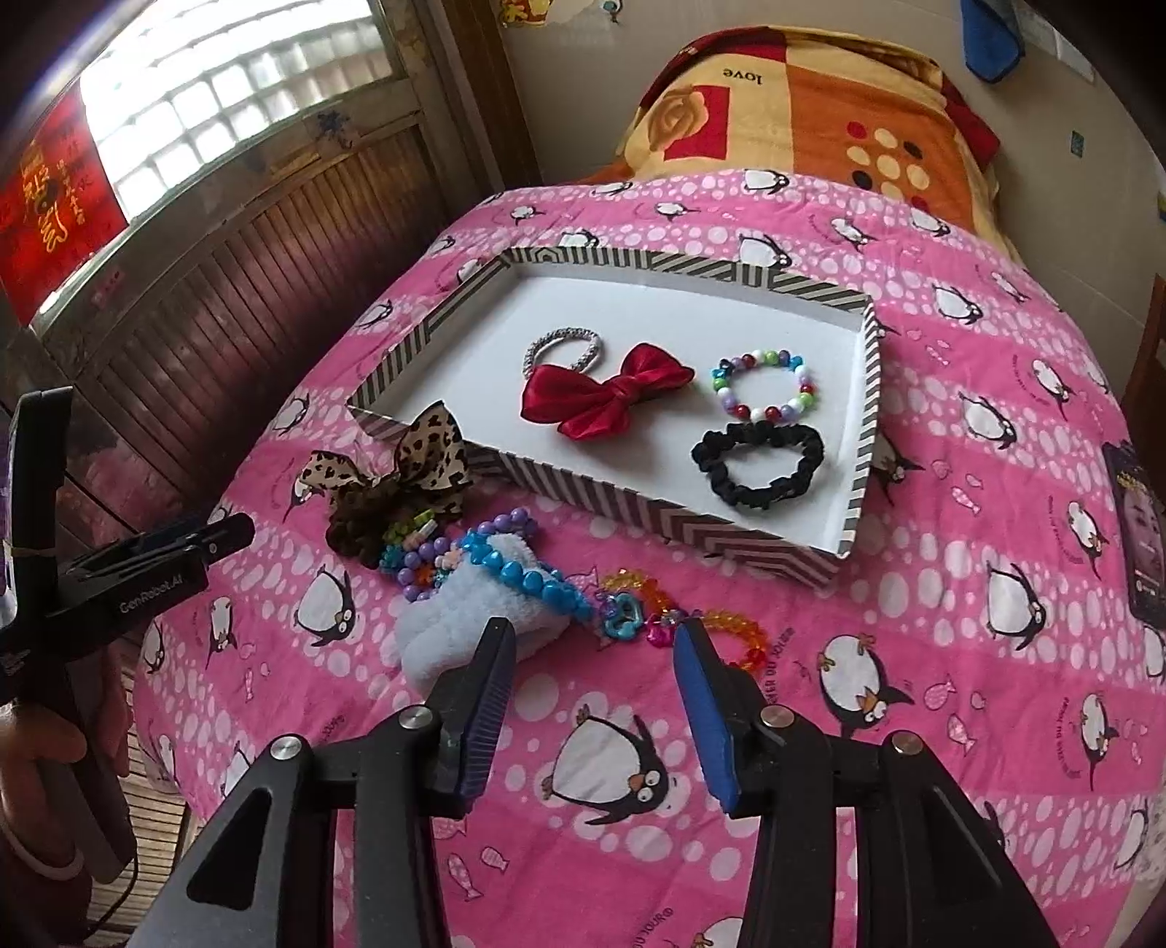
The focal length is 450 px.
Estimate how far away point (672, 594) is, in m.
0.213
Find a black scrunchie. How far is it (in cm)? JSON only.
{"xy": [755, 432], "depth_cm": 23.9}
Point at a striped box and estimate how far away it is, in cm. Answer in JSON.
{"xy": [755, 548], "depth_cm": 19.1}
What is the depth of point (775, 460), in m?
0.238
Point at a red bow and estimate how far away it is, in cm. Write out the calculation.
Position in the image: (589, 409)
Edge pixels: (521, 412), (694, 374)
Span in the image = √((694 - 521)² + (412 - 374)²) = 177 px
Actual span ≈ 10.7 cm
Distance = focal length × actual span / span in the image = 450 × 10.7 / 177 = 27.2 cm
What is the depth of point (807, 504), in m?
0.221
